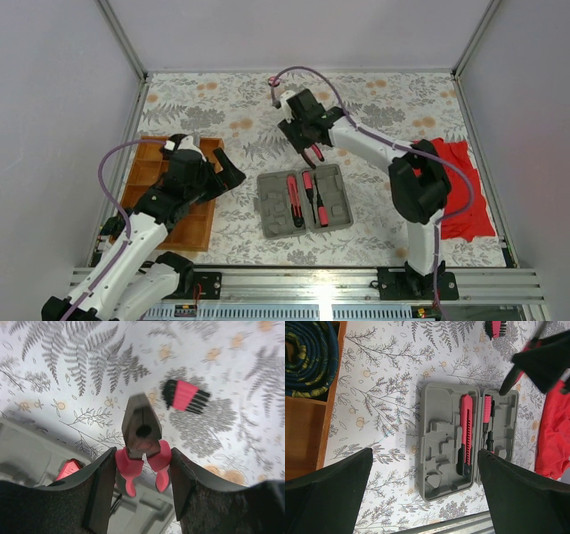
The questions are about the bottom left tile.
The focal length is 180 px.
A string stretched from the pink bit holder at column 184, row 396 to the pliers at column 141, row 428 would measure 13.0 centimeters.
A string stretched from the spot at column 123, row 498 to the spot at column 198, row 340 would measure 22.7 centimeters.
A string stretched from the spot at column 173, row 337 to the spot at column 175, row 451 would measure 15.1 centimeters.
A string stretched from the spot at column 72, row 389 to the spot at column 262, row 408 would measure 25.8 centimeters.
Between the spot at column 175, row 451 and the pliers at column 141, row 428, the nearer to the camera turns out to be the pliers at column 141, row 428.
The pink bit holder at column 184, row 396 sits 21.9 centimeters from the camera.
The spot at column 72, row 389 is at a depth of 20.8 centimeters.
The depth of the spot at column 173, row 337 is 20.9 centimeters.
